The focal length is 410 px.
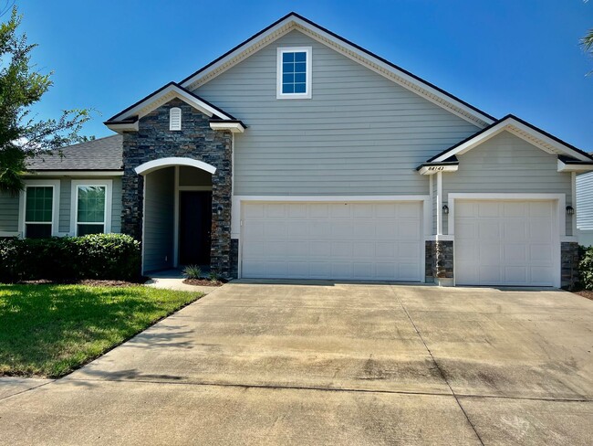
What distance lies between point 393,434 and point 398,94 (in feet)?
34.8

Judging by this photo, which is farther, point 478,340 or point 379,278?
point 379,278

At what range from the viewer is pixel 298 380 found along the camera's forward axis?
4.80 metres

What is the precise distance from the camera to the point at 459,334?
677 cm

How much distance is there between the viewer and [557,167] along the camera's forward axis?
10938mm

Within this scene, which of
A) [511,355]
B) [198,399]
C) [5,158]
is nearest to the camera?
[198,399]

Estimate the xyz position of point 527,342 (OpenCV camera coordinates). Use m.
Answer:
(3.58, 1.84, 6.38)

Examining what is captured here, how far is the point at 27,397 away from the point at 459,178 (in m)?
10.5

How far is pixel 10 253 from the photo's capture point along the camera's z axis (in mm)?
11219

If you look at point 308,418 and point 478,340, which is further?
point 478,340

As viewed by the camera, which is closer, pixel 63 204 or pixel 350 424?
pixel 350 424

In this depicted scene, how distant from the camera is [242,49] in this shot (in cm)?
1253

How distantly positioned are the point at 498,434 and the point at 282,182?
9.57 meters

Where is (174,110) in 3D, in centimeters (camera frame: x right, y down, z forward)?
(-359, -332, 1214)

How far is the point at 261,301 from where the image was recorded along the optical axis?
9094 mm

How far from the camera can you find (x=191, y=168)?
50.5 ft

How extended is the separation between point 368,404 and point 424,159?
9218 millimetres

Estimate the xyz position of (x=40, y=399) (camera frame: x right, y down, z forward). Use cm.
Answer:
(-266, 184, 429)

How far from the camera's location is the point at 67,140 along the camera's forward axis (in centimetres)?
1115

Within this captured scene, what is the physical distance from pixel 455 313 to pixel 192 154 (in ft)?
27.1

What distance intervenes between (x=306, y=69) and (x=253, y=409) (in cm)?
1085

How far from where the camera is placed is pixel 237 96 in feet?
42.0

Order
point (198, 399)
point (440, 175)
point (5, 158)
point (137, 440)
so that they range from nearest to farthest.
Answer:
point (137, 440), point (198, 399), point (5, 158), point (440, 175)
